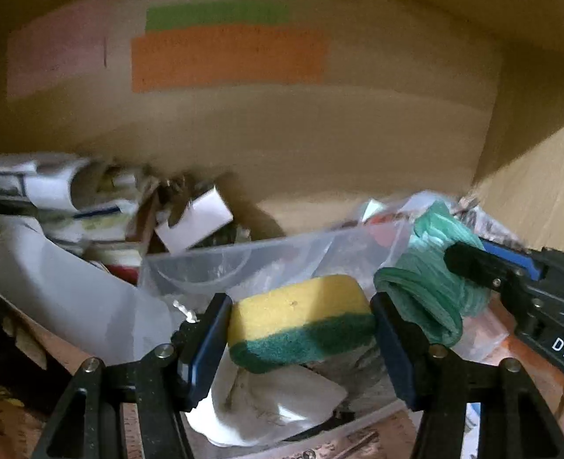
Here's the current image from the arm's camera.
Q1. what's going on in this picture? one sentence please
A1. a black robot gripper is holding a yellow and green bundle over a clear bin with a white cloth inside, while part of another black device is near a green cloth on the right.

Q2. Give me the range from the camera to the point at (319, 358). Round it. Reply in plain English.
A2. 11 cm from the camera.

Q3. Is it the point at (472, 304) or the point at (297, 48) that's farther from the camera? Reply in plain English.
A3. It's the point at (297, 48).

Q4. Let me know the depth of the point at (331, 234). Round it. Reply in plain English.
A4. Around 24 cm.

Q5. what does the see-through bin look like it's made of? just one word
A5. plastic

